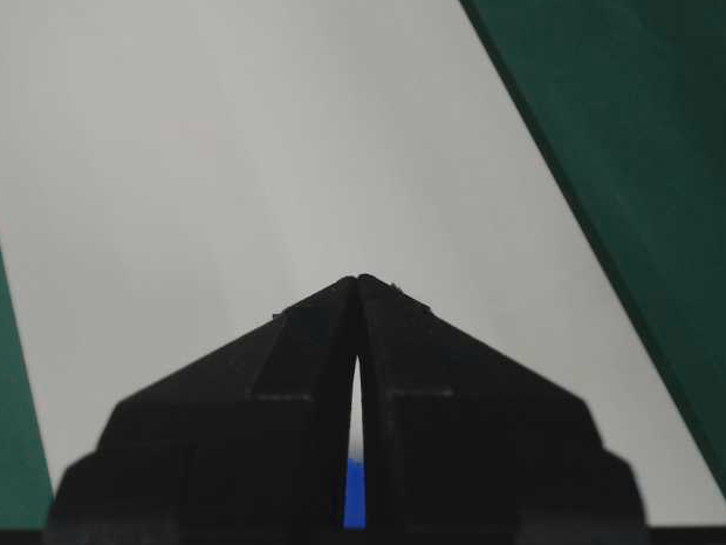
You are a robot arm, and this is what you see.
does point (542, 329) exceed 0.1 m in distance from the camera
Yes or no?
yes

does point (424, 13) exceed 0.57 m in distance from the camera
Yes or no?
no

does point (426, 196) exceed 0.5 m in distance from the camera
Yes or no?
no

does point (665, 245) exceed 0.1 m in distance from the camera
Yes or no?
yes

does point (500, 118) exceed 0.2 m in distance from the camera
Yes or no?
yes

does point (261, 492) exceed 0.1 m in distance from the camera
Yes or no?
no

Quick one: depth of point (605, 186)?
0.321 m

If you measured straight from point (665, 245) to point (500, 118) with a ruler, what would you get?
0.088 m

